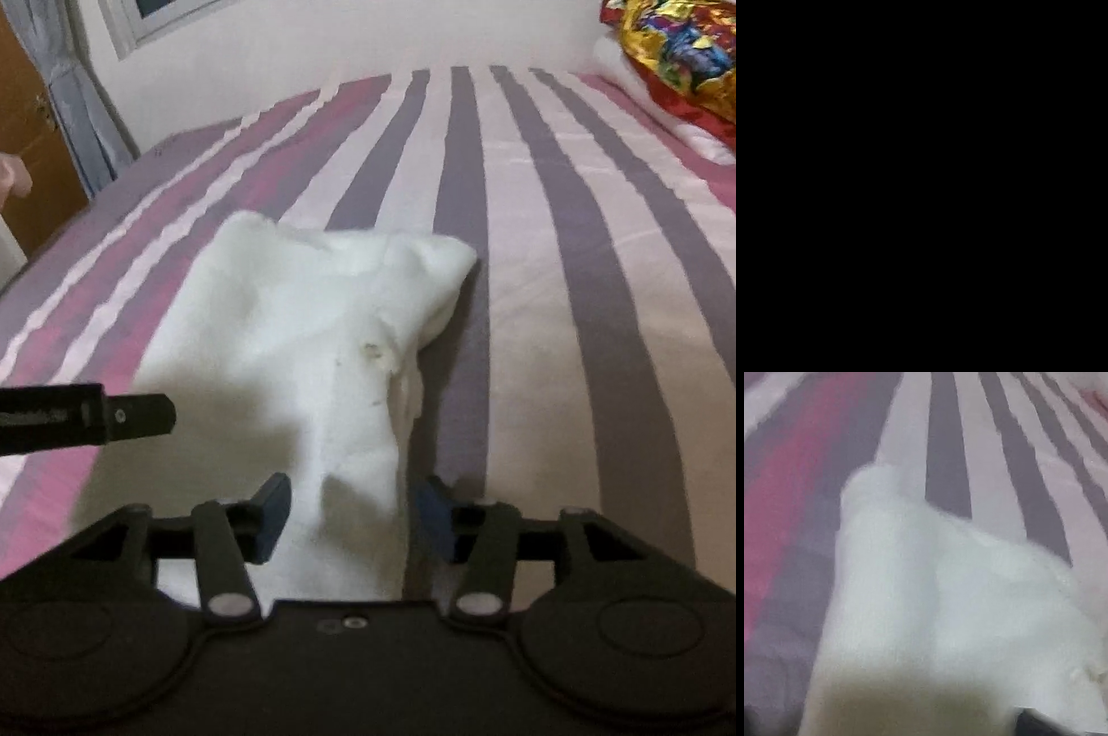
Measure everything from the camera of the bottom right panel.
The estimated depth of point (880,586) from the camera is 0.226 m.
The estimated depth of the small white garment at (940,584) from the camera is 0.261 m.
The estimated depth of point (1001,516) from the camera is 0.408 m.
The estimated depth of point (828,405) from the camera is 0.527 m.
